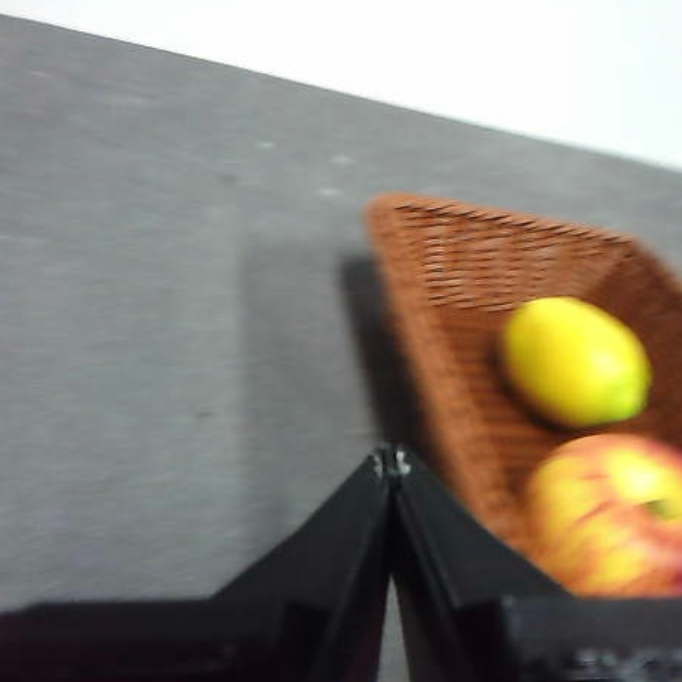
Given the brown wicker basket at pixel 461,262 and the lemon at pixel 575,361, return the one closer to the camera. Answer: the lemon
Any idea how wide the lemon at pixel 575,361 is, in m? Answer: 0.074 m
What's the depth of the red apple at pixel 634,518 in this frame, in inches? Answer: 8.2 in
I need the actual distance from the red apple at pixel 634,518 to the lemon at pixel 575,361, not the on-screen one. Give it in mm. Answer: 110 mm
